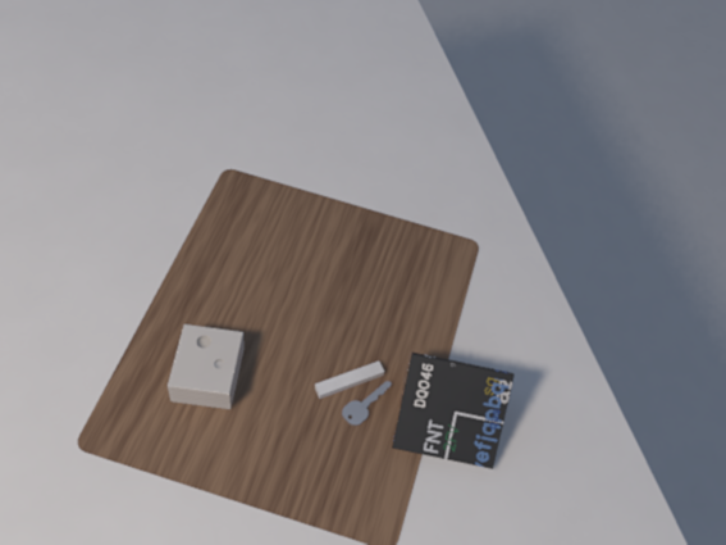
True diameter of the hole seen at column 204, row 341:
13 mm
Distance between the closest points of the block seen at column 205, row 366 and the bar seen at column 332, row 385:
69 mm
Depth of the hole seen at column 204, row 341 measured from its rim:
5 mm
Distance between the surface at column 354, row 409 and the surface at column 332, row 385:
29 mm
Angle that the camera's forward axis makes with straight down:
34 deg
